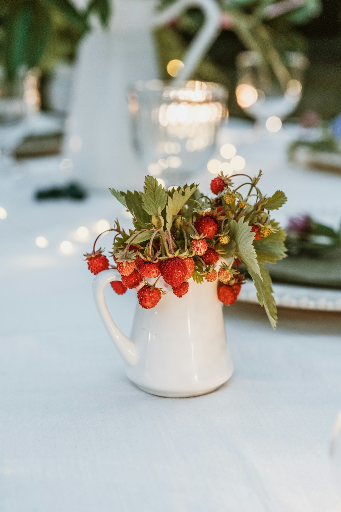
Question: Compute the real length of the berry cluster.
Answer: 13.7 cm.

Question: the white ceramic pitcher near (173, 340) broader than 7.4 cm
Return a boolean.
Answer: True

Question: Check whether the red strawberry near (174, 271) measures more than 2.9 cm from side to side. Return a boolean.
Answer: False

